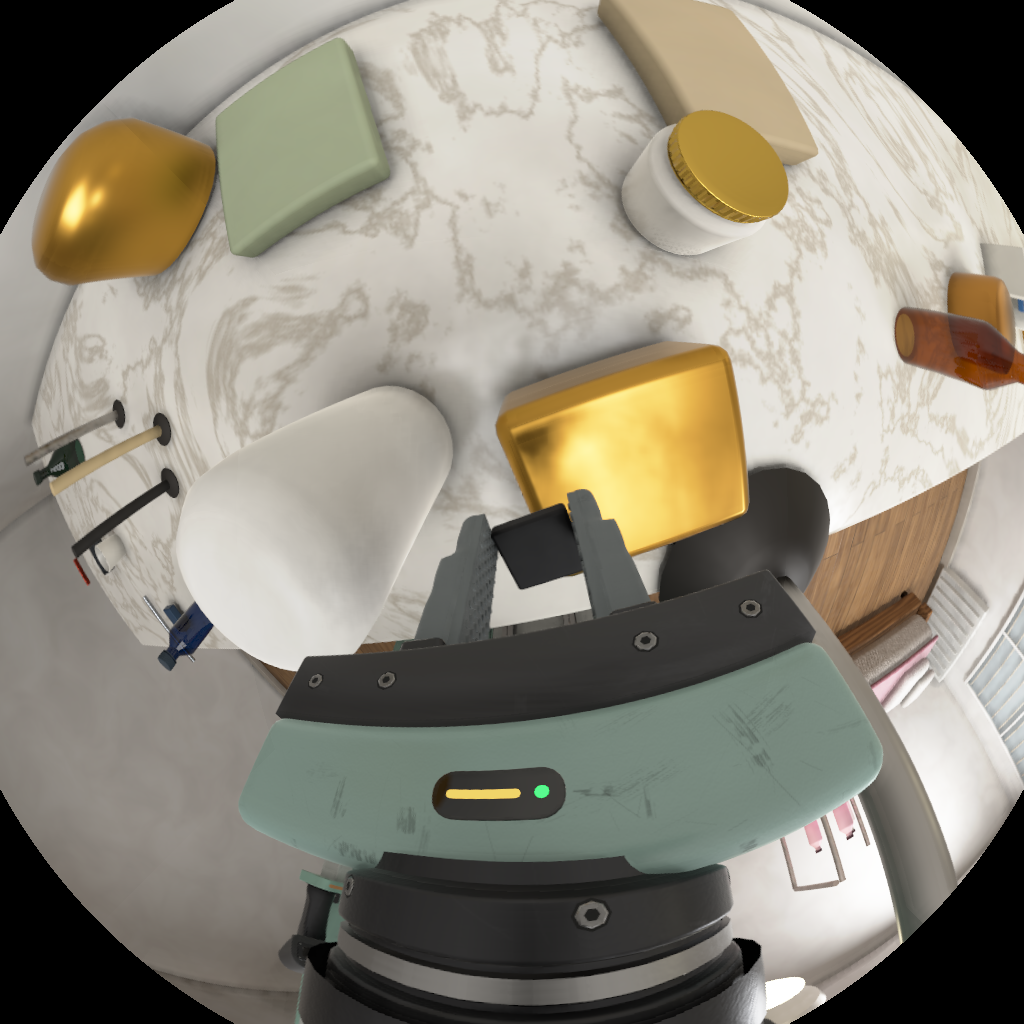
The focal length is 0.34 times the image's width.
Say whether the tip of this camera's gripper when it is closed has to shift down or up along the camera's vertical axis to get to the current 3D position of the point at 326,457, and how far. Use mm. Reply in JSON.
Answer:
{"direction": "up", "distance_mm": 28}

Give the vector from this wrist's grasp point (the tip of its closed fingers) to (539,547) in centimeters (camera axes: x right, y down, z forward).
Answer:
(0.4, 1.1, -0.3)

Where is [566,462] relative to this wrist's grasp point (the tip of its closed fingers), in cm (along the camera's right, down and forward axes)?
(2.4, -3.4, 5.4)

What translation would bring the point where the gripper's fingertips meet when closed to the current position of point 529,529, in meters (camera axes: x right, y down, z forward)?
(-0.001, 0.003, -0.007)

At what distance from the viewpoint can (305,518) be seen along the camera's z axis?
0.11 m

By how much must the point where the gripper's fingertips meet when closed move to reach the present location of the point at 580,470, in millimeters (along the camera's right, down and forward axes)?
(33, -30, 56)

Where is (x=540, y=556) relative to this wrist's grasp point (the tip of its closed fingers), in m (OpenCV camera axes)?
(0.004, 0.015, -0.001)

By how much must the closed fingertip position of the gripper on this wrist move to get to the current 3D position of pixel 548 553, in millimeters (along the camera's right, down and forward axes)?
(8, 13, -2)

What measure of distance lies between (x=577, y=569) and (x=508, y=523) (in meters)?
0.04

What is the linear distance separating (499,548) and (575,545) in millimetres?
33

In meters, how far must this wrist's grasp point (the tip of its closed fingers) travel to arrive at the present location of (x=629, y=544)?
0.11

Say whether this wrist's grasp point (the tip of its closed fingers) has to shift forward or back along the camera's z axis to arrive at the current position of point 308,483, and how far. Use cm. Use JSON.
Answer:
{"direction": "back", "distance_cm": 3.2}

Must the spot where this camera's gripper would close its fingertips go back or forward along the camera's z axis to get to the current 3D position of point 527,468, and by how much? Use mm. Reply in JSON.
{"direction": "forward", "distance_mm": 57}

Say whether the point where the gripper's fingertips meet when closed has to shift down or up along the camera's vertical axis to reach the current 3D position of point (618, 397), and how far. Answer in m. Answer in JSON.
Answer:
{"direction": "up", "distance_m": 0.070}

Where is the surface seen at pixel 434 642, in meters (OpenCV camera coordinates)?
(-0.019, 0.033, 0.083)

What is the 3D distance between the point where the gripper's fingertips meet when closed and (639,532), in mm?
109

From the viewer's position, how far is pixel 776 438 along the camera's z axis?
28.6cm

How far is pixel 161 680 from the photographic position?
1.19 meters

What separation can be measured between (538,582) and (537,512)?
1.34 inches

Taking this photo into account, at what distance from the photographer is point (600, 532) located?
0.362 ft
